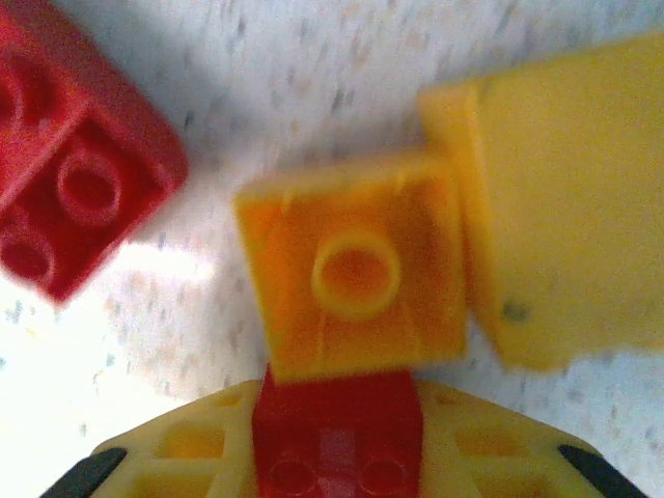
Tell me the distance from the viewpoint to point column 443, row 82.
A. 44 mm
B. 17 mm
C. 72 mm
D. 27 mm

C

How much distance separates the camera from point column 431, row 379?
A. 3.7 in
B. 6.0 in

A

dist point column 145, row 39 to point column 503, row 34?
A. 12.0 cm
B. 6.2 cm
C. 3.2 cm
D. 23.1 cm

B

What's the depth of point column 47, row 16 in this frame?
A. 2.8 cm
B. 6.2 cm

B

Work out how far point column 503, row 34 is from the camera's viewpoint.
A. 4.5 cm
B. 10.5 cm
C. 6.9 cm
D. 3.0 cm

C

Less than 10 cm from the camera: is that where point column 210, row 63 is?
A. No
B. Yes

B

